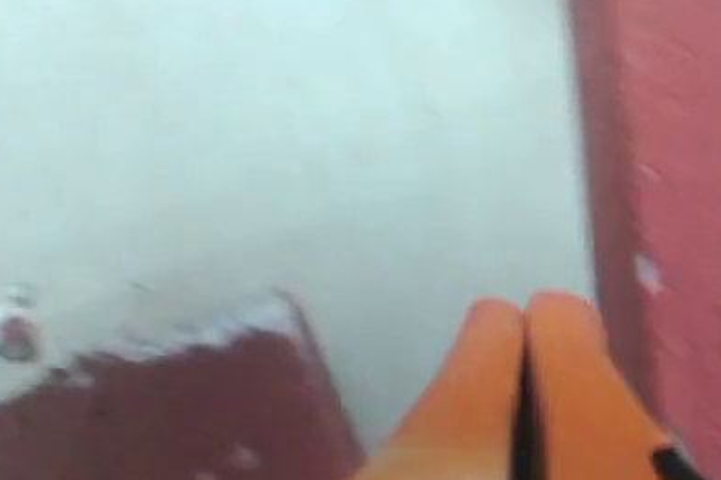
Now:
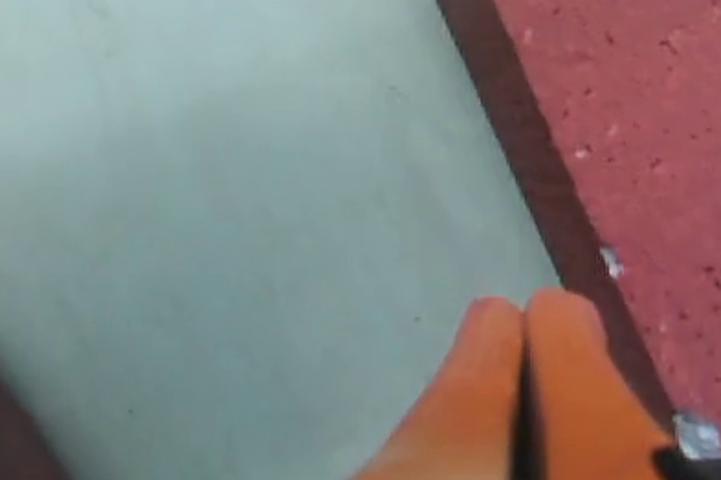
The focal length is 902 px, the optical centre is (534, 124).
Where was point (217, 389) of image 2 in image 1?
hidden
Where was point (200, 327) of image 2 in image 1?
hidden
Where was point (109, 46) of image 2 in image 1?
[424, 132]
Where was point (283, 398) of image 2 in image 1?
hidden
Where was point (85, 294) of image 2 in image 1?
[384, 329]
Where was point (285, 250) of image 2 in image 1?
hidden
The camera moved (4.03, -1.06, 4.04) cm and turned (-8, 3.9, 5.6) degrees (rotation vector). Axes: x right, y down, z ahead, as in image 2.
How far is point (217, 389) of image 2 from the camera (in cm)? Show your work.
In image 1: hidden, so can't triangulate
Depth by eye: about 18.2 cm
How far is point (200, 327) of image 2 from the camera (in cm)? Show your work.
In image 1: hidden, so can't triangulate
Depth by eye: about 18.2 cm
